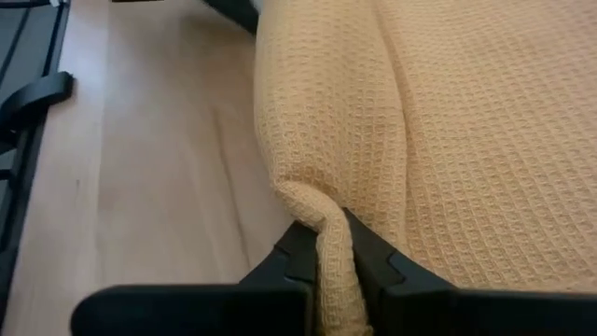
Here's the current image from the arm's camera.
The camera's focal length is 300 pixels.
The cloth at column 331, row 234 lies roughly 29 mm from the fingertips.
